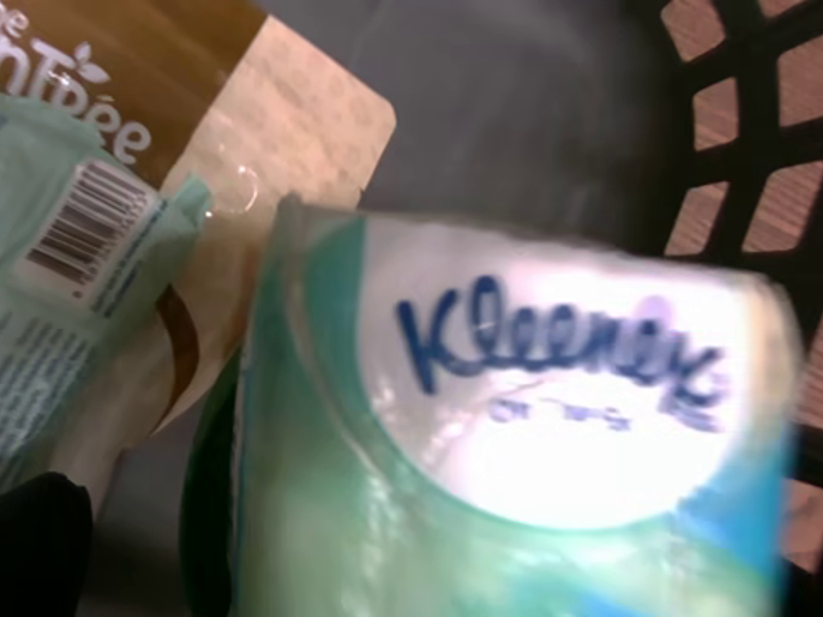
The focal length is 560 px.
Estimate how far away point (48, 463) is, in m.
0.11
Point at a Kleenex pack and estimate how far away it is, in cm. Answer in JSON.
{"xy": [515, 417], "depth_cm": 4.6}
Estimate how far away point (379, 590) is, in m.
0.04
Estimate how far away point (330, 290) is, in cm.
4.7
